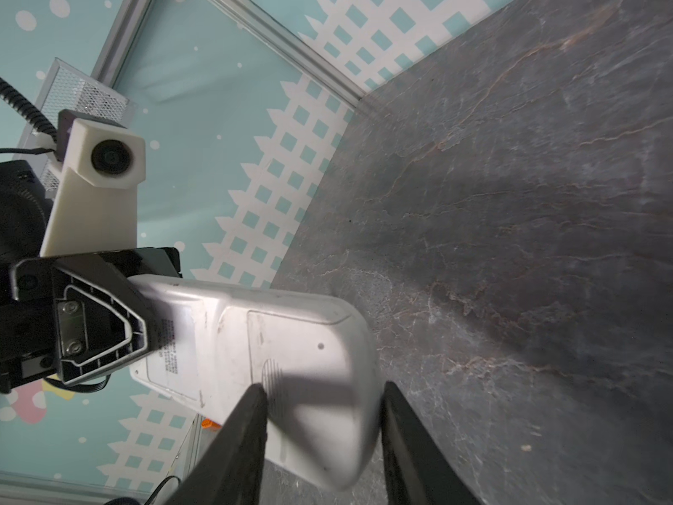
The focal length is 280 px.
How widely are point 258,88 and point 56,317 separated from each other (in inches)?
21.50

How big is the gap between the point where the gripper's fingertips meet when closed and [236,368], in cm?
3.4

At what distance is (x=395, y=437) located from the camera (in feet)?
0.267

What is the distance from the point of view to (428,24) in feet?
1.194

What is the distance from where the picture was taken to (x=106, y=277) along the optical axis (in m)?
0.141

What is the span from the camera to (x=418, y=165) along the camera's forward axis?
0.270 metres

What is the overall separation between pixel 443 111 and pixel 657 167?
18.3cm

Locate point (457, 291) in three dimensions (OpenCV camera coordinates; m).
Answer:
(0.073, 0.022, 0.177)

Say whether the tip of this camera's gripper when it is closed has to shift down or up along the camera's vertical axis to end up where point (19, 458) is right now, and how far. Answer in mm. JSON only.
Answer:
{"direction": "down", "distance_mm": 357}

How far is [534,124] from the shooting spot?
175 mm

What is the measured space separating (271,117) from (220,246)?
283 mm

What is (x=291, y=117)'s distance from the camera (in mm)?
598

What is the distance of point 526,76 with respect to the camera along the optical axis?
19.7 cm

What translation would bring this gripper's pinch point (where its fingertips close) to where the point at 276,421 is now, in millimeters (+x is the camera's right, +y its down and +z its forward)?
(-15, 7, 1)

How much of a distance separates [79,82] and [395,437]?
65.5 centimetres

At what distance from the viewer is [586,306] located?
4.73 inches

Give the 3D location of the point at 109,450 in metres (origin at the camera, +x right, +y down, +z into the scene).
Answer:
(-0.515, 0.419, 0.634)

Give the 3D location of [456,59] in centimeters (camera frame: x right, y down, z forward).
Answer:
(12.3, -18.7, 29.0)

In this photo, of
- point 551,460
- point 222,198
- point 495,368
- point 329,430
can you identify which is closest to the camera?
point 329,430

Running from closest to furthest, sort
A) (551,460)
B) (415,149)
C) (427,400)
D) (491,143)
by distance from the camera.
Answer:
(551,460) → (427,400) → (491,143) → (415,149)

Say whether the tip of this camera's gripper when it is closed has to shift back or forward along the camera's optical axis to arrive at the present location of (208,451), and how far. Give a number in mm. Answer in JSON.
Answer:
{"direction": "back", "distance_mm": 26}

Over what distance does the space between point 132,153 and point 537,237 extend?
232mm

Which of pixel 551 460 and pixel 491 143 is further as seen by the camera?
pixel 491 143

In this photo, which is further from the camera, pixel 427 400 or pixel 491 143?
pixel 491 143

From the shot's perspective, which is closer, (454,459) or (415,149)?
(454,459)

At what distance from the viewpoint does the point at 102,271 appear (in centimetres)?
14.5

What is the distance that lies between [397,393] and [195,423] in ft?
2.428
